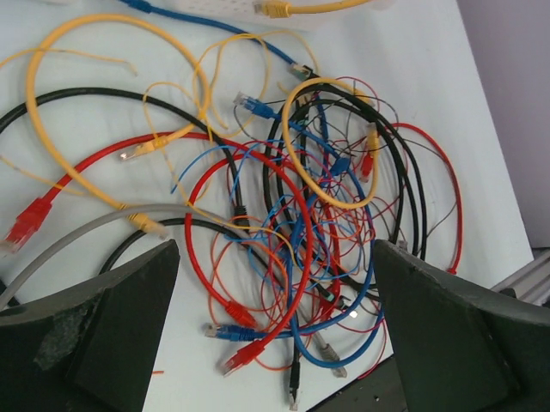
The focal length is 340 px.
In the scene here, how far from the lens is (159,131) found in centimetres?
30.6

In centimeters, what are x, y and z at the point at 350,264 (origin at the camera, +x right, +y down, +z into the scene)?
(8.5, 6.6, 39.6)

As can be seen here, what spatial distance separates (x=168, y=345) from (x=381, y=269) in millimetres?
213

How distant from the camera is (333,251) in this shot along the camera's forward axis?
38.6cm

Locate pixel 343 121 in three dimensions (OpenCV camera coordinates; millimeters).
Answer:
(85, -113, 434)

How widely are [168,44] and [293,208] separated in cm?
20.6

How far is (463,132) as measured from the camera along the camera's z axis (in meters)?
0.59

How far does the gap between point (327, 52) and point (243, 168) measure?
0.22 metres

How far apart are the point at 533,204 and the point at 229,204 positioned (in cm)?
68.4

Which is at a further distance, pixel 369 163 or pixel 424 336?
pixel 369 163

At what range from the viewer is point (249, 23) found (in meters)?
0.38

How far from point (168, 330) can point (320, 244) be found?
0.17 m

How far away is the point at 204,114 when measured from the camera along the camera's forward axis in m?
0.33

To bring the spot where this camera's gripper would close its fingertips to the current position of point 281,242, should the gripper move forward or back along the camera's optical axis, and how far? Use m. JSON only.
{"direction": "forward", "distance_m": 0.175}

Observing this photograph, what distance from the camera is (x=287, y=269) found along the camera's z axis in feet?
1.02

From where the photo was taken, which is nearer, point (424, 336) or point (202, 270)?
point (424, 336)

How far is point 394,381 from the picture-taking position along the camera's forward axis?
39.9 centimetres

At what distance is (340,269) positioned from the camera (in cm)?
36.9

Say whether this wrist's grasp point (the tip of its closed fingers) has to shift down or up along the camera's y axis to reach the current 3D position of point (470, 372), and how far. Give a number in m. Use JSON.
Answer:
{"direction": "down", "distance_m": 0.019}

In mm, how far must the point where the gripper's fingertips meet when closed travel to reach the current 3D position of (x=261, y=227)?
154

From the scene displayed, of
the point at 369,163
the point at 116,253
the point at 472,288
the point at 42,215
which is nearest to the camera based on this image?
the point at 472,288

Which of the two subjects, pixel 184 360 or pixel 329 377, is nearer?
pixel 184 360

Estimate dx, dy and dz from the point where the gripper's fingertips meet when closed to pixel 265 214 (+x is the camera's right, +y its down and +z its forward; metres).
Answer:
(-0.011, -0.012, 0.200)

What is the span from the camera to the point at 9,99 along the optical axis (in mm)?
250

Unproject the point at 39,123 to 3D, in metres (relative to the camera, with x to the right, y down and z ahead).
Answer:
(-0.177, -0.064, 0.247)

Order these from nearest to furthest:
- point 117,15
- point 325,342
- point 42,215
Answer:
point 42,215
point 117,15
point 325,342

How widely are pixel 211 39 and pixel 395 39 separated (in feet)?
1.07
